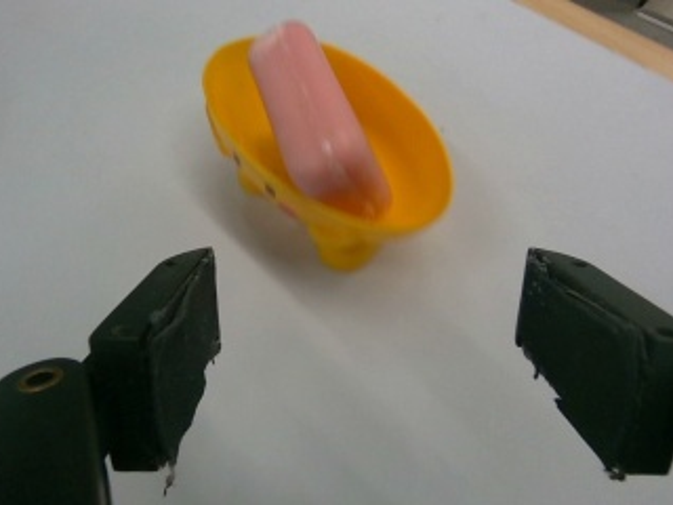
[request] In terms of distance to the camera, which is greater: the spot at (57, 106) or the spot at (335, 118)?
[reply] The more distant is the spot at (57, 106).
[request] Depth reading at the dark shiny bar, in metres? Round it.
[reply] I can't tell, because I don't see any dark shiny bar.
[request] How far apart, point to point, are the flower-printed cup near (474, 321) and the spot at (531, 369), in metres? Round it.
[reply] I don't see a flower-printed cup.
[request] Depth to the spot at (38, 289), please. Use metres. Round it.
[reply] Roughly 0.21 meters.
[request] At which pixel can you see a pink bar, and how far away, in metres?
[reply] (314, 116), 0.16 meters
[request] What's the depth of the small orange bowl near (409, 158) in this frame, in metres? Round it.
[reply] About 0.20 meters.
